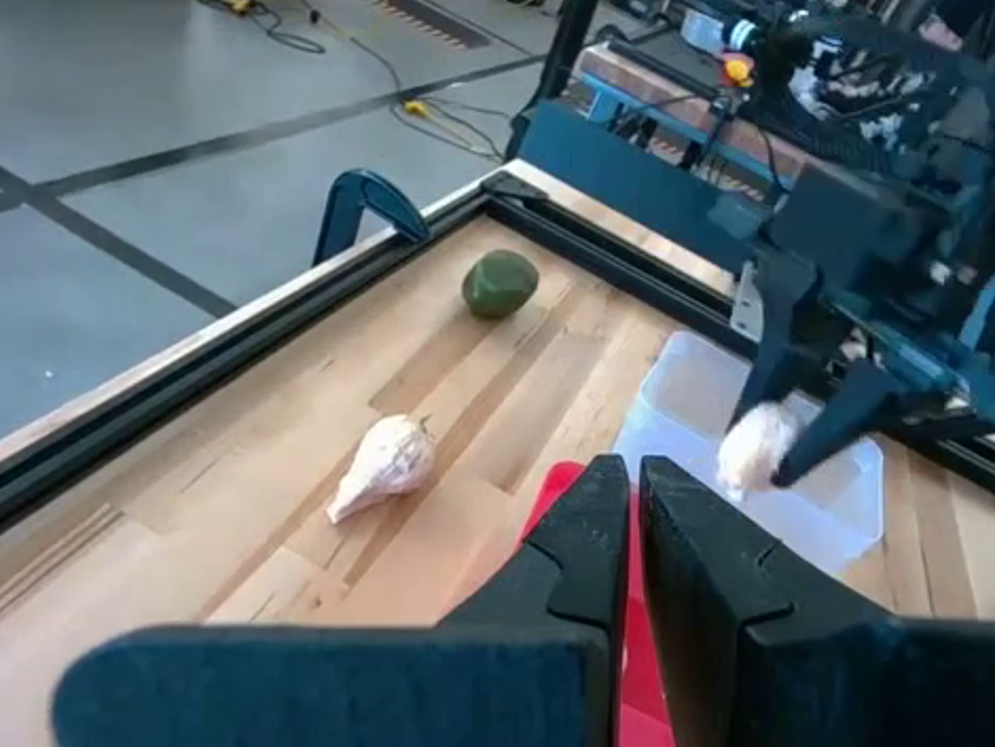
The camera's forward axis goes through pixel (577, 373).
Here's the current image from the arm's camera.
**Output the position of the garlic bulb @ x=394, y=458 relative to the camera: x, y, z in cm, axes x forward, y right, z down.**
(38.0, -10.0, 4.8)

